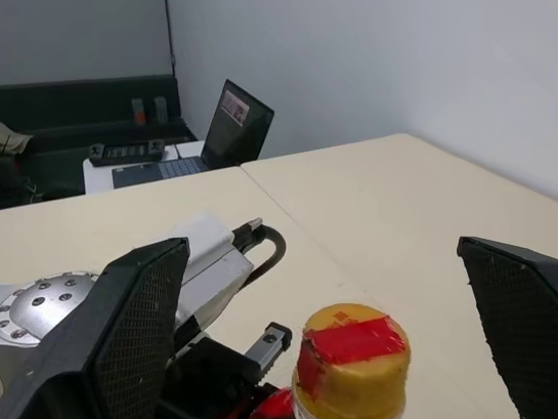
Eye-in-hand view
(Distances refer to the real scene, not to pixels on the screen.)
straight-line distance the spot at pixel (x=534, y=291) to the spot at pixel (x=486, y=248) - 1.9 centimeters
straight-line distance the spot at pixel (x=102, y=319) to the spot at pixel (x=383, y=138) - 79.6 centimeters
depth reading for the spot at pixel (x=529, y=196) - 60.4 centimeters
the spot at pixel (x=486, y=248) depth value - 9.1 centimeters
